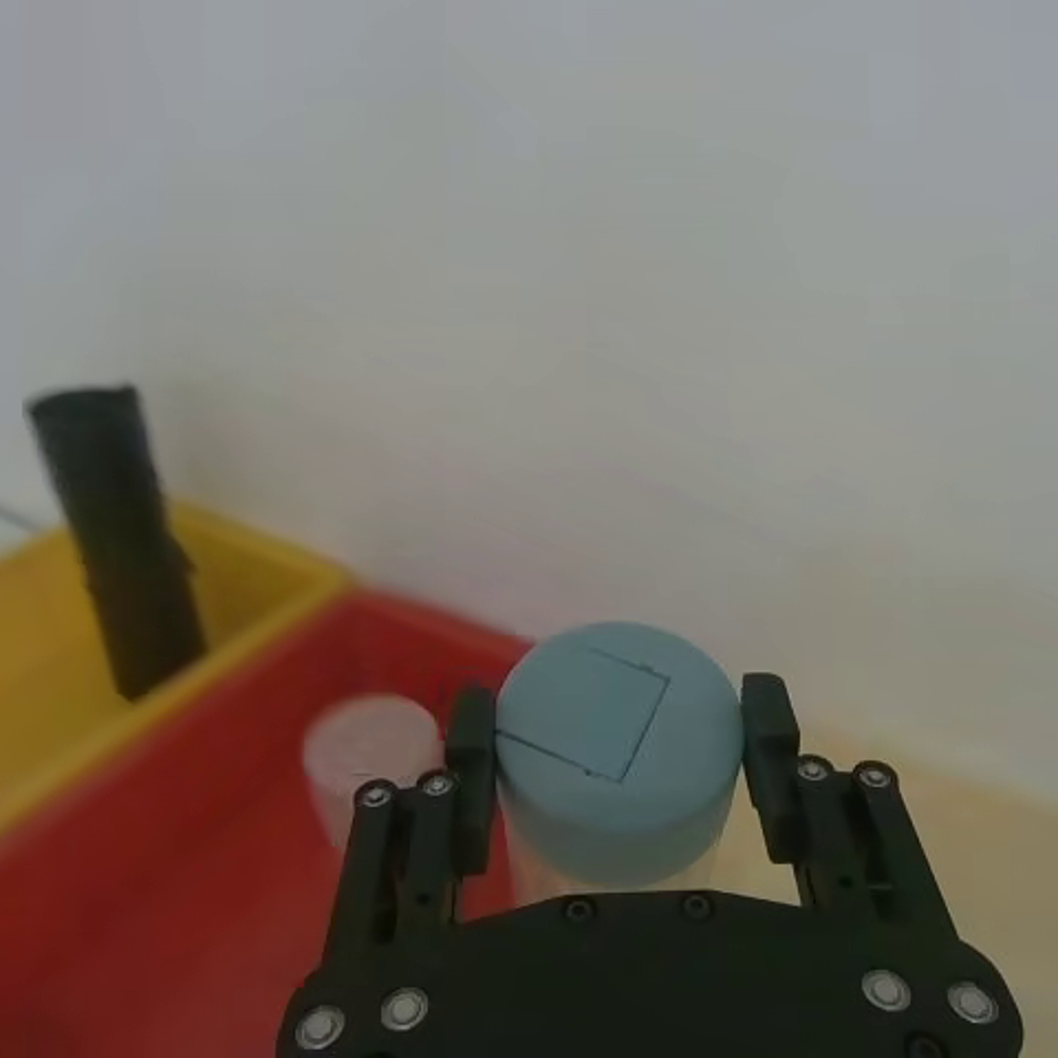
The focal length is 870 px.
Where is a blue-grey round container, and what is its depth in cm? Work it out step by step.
Location: (618, 715)
Opposite edges: (499, 756), (739, 756)
Apparent span = 739 - 499 = 240 px
True span: about 4.4 cm
Distance from the camera = focal length * true span / apparent span = 870 * 4.4 / 240 = 16.0 cm
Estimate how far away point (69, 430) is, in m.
0.361
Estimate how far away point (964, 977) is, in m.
0.103
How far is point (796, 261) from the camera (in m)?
0.262
